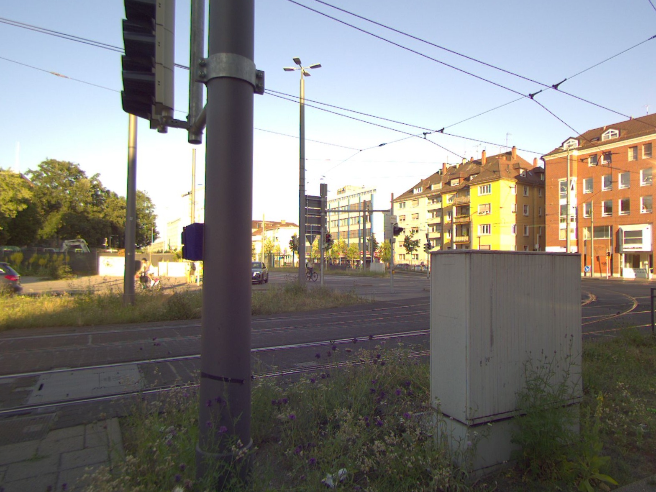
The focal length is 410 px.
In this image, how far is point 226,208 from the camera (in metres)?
2.16

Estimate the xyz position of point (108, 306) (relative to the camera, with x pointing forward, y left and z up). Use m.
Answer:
(11.18, 5.94, -1.56)

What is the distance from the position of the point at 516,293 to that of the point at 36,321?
9.68 m

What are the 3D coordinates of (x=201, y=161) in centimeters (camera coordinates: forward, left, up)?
(215, 66, 42)

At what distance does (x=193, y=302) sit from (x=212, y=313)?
199 cm

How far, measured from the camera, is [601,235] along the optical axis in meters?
54.2

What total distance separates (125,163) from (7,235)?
66687mm

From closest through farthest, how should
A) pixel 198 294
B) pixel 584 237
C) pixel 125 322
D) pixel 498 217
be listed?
pixel 125 322
pixel 198 294
pixel 584 237
pixel 498 217

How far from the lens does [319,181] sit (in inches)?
1208

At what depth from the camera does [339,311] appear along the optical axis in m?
11.3

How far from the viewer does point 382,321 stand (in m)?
9.60

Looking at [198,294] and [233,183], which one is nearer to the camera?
[233,183]

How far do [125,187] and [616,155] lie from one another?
60.4 metres

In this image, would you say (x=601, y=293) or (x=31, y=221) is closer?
(x=601, y=293)

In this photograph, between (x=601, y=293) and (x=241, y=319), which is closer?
(x=241, y=319)

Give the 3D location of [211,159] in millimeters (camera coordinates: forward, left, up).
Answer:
(2159, 613, 434)

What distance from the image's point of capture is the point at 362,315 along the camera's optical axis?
35.1 ft

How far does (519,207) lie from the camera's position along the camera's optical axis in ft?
227

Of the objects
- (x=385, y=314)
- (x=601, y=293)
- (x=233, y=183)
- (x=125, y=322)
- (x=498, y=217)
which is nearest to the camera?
(x=233, y=183)

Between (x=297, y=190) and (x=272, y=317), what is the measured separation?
60.1 feet

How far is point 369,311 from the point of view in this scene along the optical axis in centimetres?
1145

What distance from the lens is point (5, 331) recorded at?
7.90m

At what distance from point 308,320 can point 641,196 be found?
60.6m
